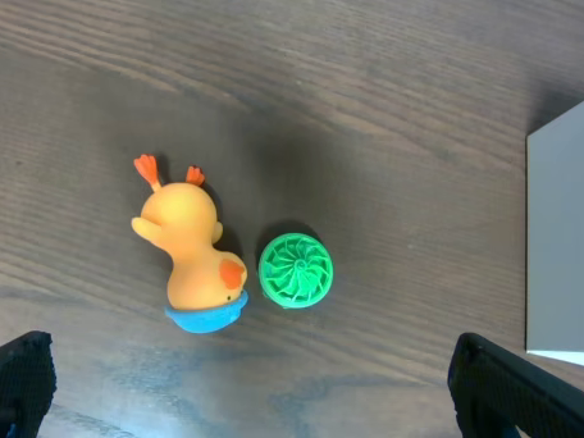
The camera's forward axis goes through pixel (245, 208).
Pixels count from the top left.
How far is the orange rubber duck from the closed-fingertip point along each camera axis (x forward, y left, z up)? Report x, y, z in inches, measured from the fingertips.
[6.8, 1.7, 0.9]
Compute the offset of the green ball from the fingertips (where they meet when closed) in the camera frame, x forward, y left, z up, in inches.
[7.4, -1.4, -0.2]
